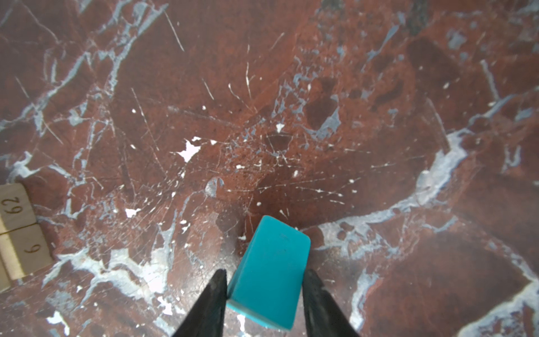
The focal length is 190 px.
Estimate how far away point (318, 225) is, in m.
0.11
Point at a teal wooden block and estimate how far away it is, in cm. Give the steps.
Location: (264, 286)
Opposite edges: (242, 258), (300, 288)
Size in the image = √((300 − 242)² + (288 − 258)²) = 65 px
True size ≈ 3.0 cm
Depth = focal length × true size / size in the image = 190 × 3.0 / 65 = 8.8 cm
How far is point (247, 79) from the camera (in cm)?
10.1
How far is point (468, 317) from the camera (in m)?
0.10
